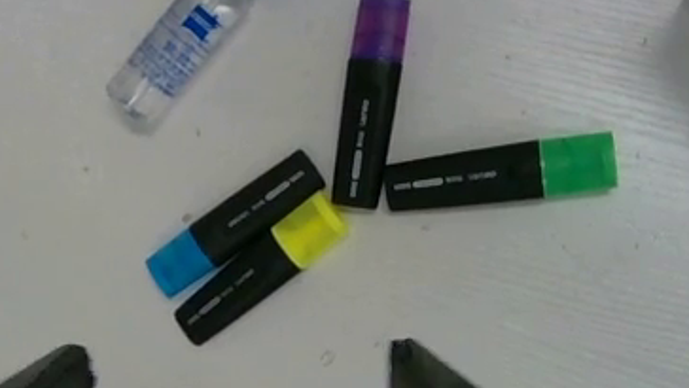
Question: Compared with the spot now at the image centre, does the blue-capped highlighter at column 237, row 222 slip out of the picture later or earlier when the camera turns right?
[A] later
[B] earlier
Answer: B

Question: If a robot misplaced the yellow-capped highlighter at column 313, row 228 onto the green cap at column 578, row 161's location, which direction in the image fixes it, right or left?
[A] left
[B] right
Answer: A

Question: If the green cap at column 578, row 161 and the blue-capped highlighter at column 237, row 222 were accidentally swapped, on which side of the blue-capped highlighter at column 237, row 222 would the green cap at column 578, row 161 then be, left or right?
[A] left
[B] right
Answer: A

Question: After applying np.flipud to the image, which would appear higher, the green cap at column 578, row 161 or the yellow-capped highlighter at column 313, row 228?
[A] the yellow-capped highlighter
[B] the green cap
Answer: A

